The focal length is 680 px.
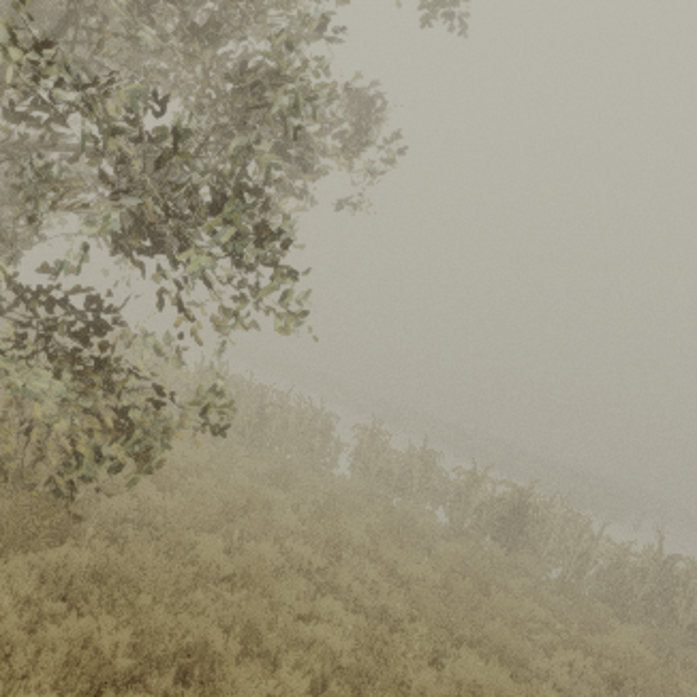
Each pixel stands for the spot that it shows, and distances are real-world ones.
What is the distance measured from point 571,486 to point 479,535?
24498mm

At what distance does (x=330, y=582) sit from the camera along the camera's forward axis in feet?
31.1

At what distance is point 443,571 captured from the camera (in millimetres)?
11477

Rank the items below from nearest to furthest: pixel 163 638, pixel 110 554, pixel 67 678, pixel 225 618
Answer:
pixel 67 678 → pixel 163 638 → pixel 225 618 → pixel 110 554

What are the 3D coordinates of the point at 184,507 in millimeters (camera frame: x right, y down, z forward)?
(-2292, 2148, 9406)

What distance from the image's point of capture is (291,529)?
11113mm

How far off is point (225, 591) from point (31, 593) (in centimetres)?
243

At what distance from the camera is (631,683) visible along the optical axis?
9.91 m

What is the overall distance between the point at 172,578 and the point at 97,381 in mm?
2081

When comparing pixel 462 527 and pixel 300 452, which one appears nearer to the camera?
pixel 462 527

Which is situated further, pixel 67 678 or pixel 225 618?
pixel 225 618

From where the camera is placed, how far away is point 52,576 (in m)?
6.31

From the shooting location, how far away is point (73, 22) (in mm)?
6549

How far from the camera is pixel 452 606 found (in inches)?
389

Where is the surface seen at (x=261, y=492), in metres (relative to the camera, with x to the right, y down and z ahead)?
(-1.58, 2.46, 12.09)

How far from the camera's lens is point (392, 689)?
6.78m

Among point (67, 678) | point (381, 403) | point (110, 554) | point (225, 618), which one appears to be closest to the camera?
point (67, 678)

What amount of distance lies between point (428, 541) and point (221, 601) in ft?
26.7

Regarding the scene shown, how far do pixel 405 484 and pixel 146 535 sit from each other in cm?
1085
